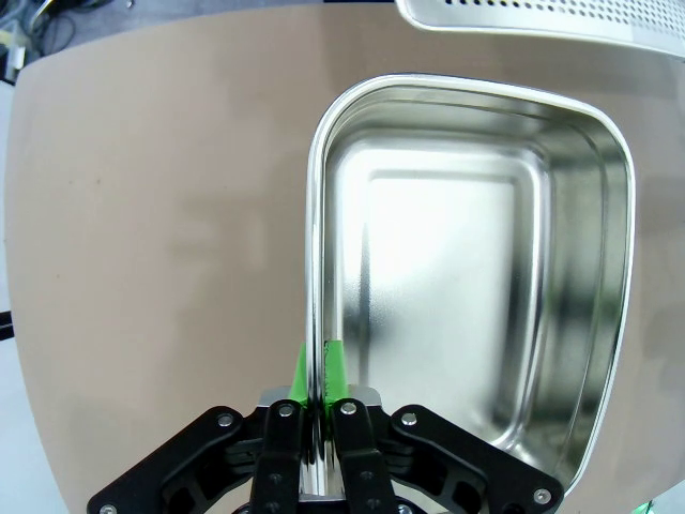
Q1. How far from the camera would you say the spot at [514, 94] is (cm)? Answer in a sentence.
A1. The z-distance from the camera to the spot at [514, 94] is 14.0cm.

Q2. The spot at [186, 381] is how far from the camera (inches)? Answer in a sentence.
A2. The depth of the spot at [186, 381] is 11.9in.

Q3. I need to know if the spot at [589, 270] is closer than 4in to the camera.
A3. No

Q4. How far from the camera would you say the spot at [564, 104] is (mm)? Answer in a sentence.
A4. The distance between the lens and the spot at [564, 104] is 143mm.

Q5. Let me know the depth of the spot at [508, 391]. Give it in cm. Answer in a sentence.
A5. In camera coordinates, the spot at [508, 391] has a depth of 23.7cm.

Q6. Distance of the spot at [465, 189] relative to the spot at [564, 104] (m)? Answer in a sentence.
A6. Going straight from the spot at [564, 104] to the spot at [465, 189] covers 0.081m.

